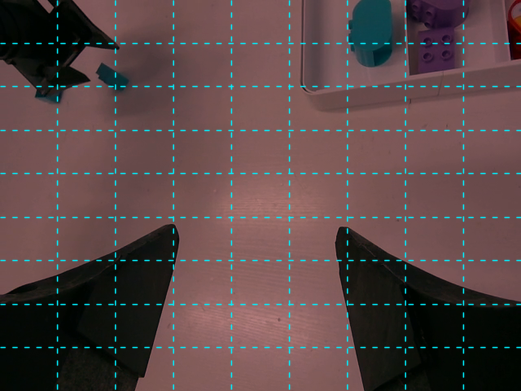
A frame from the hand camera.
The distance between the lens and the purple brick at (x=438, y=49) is 30.6cm.
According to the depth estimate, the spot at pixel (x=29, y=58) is 35.2cm from the camera.
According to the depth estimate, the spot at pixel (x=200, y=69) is 44.3cm from the camera.
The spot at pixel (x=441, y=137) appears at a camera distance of 31.5cm.
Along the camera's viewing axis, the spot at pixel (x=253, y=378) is 34.6cm out.
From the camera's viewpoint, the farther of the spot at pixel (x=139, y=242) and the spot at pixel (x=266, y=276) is the spot at pixel (x=266, y=276).
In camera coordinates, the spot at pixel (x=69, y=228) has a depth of 48.7cm.
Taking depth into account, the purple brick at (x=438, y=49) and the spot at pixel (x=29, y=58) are 43.3cm apart.
